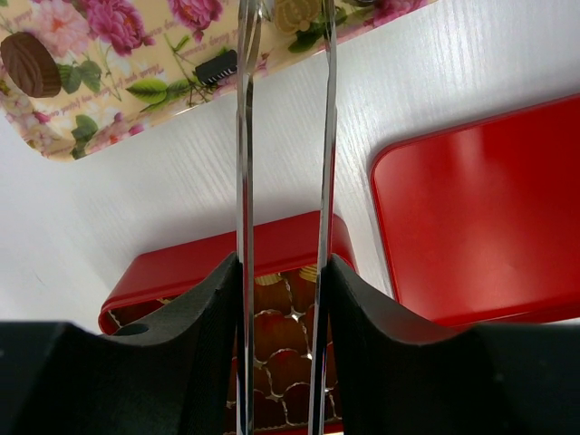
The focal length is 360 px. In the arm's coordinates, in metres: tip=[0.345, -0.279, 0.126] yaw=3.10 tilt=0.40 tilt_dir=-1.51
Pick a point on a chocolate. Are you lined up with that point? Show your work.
Chocolate: pixel (31, 67)
Spot straight below the gripper: (290, 172)
Offset right in the picture: about -0.149 m
Offset up in the picture: about 0.069 m
Picture right, in the arm's axes = (cos(yaw), sin(yaw)) = (cos(3.10), sin(3.10)) = (-0.999, 0.042)
Picture up, in the arm's axes = (-sin(yaw), cos(yaw)) = (-0.042, -0.999)
Move = offset right * picture right + offset up * picture up = -0.149 * (-0.999, 0.042) + 0.069 * (-0.042, -0.999) = (0.146, -0.075) m
New position = tip + move = (0.345, -0.279) + (0.146, -0.075) = (0.491, -0.354) m
Length of the move = sqrt(0.146^2 + (-0.075)^2) = 0.164 m
Lined up (within 0.02 m)? 0.164 >= 0.02, so no
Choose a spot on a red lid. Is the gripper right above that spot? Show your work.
Red lid: pixel (478, 199)
Spot straight below the gripper: (290, 172)
Offset right in the picture: about 0.133 m
Offset up in the picture: about -0.016 m
Picture right, in the arm's axes = (cos(yaw), sin(yaw)) = (cos(3.10), sin(3.10)) = (-0.999, 0.042)
Picture up, in the arm's axes = (-sin(yaw), cos(yaw)) = (-0.042, -0.999)
Move = offset right * picture right + offset up * picture up = 0.133 * (-0.999, 0.042) + (-0.016) * (-0.042, -0.999) = (-0.132, 0.022) m
New position = tip + move = (0.345, -0.279) + (-0.132, 0.022) = (0.213, -0.257) m
Length of the move = sqrt((-0.132)^2 + 0.022^2) = 0.134 m
Lined up (within 0.02 m)? 0.134 >= 0.02, so no
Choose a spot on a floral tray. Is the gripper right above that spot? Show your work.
Floral tray: pixel (128, 56)
Spot straight below the gripper: (290, 172)
Offset right in the picture: about -0.098 m
Offset up in the picture: about 0.074 m
Picture right, in the arm's axes = (cos(yaw), sin(yaw)) = (cos(3.10), sin(3.10)) = (-0.999, 0.042)
Picture up, in the arm's axes = (-sin(yaw), cos(yaw)) = (-0.042, -0.999)
Move = offset right * picture right + offset up * picture up = -0.098 * (-0.999, 0.042) + 0.074 * (-0.042, -0.999) = (0.095, -0.078) m
New position = tip + move = (0.345, -0.279) + (0.095, -0.078) = (0.440, -0.357) m
Length of the move = sqrt(0.095^2 + (-0.078)^2) = 0.123 m
Lined up (within 0.02 m)? 0.123 >= 0.02, so no
